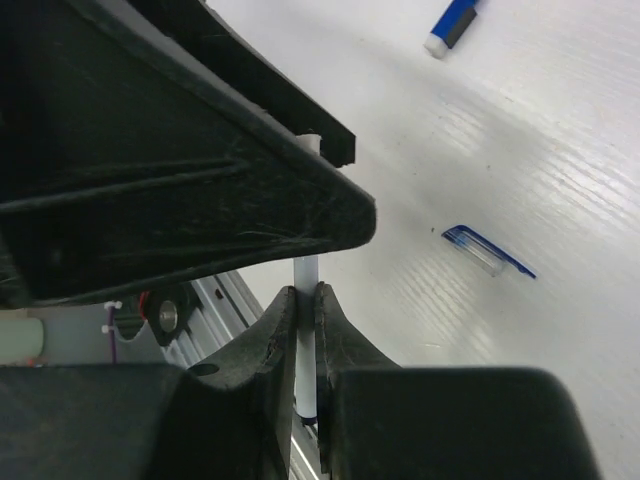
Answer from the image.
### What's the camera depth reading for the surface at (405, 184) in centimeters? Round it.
Somewhere near 24 cm.

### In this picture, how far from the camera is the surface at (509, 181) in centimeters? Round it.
It's 20 cm away.

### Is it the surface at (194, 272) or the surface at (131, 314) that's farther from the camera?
It's the surface at (131, 314).

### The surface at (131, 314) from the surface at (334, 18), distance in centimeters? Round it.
Looks like 36 cm.

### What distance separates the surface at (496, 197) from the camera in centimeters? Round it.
About 21 cm.

